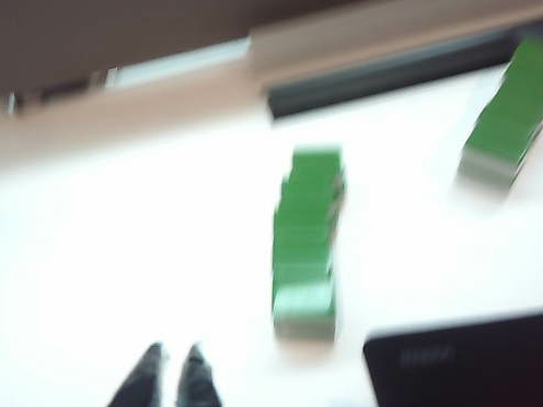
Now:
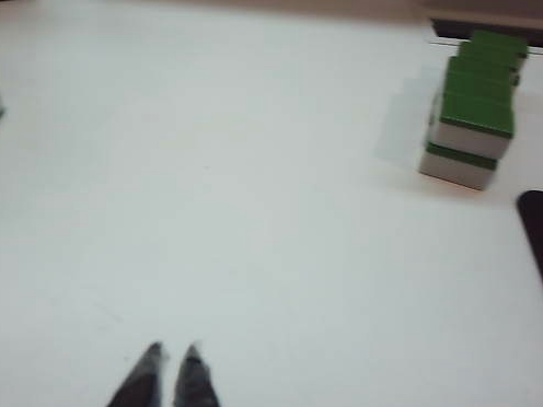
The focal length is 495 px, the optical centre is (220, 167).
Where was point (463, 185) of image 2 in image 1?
[315, 348]
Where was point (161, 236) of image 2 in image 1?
out of view
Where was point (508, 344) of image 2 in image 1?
out of view
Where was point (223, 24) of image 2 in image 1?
[74, 186]
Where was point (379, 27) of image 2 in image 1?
[218, 126]
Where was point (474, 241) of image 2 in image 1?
out of view
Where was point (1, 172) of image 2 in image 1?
out of view
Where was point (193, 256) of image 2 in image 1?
out of view
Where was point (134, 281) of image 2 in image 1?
out of view
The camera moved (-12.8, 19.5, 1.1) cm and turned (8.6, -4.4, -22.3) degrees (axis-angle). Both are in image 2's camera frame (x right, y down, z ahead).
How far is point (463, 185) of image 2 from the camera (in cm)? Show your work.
Same point in image 1: (315, 348)
Lens distortion: small
Without the rotation = (315, 348) rotated by (-8.6, 4.4, 22.3) degrees = (265, 472)
Disparity in y = 472 - 185 = 287 px
Pixels from centre = 472 - 167 = 305 px
Depth = (focal length * move down - pixels from centre * move ahead) / disparity = (495 * 19.5 - 305 * 1.1) / 287 = (9652.5 - 335.5) / 287 = 9317 / 287 = 32.5 cm
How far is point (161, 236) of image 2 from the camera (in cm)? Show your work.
Same point in image 1: out of view, so can't triangulate
Estimated depth ~ 27.7 cm
